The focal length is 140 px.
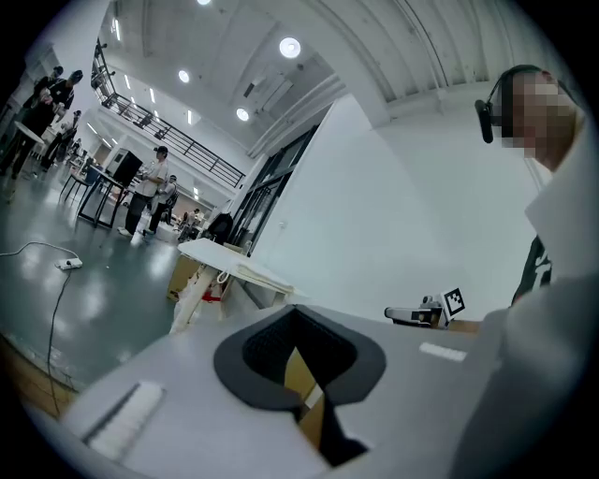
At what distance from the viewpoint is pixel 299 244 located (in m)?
1.248

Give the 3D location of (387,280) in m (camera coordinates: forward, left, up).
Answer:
(0.627, -0.459, -0.231)

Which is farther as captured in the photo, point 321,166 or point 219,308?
point 321,166

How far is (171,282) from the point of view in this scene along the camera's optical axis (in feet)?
4.254

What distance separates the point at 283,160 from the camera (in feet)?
17.096

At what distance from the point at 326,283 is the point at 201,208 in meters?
7.506

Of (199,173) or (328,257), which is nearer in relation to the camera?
(328,257)

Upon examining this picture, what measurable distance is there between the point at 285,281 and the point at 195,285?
72.2 cm

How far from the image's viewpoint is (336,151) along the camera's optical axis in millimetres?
1610

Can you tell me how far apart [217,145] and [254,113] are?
7.591ft

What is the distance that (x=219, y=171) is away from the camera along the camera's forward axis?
5.891 m

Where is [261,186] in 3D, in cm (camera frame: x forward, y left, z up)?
(430.2, 110.2, 153.2)

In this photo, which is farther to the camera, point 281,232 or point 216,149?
point 216,149

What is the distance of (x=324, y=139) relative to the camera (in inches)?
80.98

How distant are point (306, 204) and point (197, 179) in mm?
6279

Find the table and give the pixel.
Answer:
(228, 259)

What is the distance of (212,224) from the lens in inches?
154.82

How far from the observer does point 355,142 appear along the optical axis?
56.07 inches
